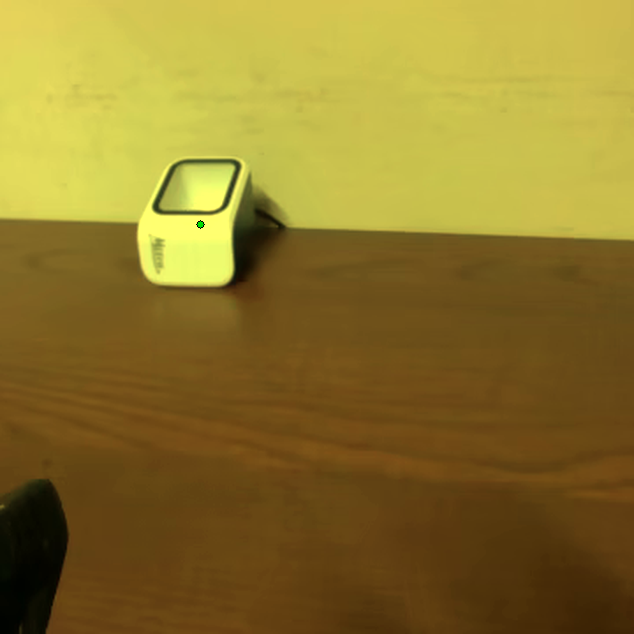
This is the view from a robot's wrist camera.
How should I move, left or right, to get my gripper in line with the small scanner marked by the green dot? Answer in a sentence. I'd say left.
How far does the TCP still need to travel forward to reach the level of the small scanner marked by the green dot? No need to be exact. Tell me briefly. Around 401mm forward.
